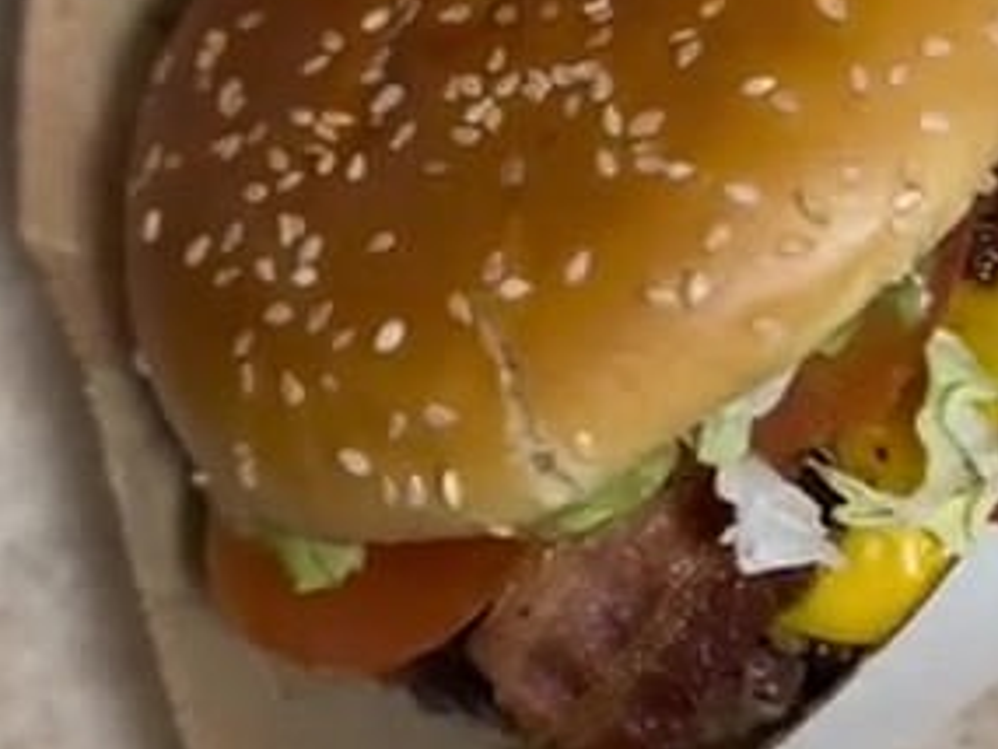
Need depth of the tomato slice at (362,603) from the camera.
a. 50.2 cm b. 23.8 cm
a.

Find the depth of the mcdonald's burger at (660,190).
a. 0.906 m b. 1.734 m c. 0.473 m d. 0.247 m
c.

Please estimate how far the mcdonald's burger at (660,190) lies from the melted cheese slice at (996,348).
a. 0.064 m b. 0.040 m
b.

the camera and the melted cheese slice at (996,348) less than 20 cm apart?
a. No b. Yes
a.

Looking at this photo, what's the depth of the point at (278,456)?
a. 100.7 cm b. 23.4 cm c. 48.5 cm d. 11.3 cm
c.

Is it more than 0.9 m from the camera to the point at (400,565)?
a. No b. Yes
a.

